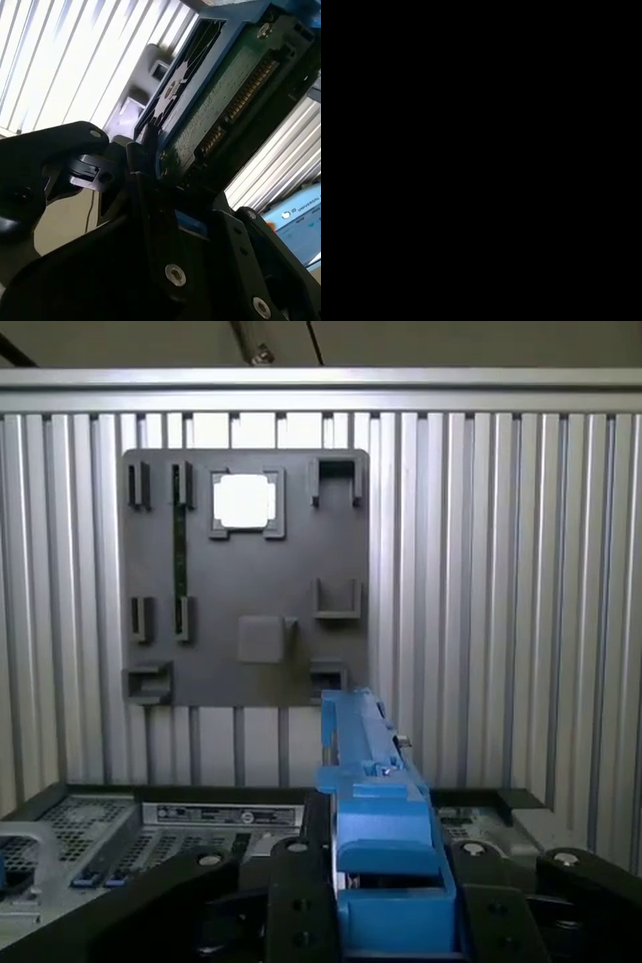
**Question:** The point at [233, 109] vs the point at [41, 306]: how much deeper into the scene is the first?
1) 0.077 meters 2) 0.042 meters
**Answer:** 2) 0.042 meters

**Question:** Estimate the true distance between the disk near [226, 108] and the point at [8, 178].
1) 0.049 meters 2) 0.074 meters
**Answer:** 2) 0.074 meters

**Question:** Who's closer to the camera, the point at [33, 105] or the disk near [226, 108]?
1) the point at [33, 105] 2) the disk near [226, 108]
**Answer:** 2) the disk near [226, 108]

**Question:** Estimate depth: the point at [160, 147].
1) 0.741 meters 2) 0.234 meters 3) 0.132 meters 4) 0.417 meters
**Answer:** 3) 0.132 meters

